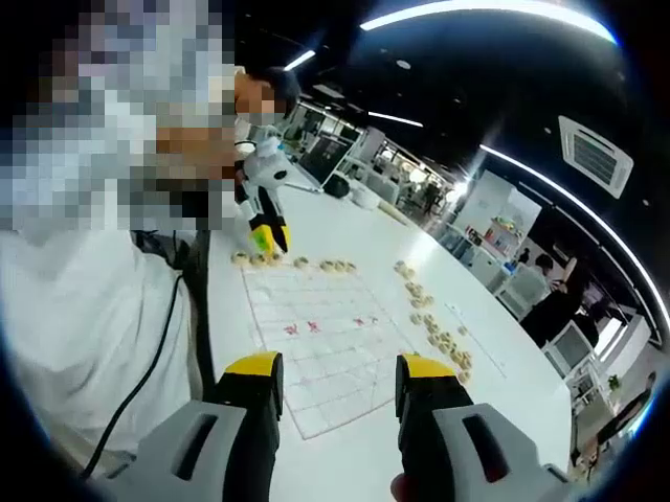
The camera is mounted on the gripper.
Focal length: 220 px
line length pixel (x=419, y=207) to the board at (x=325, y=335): 5.14 meters
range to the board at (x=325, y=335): 0.30 meters
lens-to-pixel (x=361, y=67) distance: 3.00 meters
